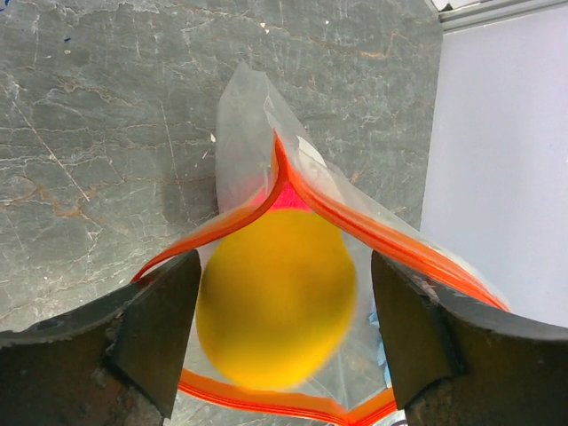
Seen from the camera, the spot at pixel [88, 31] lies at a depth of 22.8 centimeters.
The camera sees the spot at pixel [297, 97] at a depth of 38.7 centimeters.
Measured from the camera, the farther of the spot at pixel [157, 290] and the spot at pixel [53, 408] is the spot at pixel [157, 290].
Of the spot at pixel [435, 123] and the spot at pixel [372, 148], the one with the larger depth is the spot at pixel [435, 123].
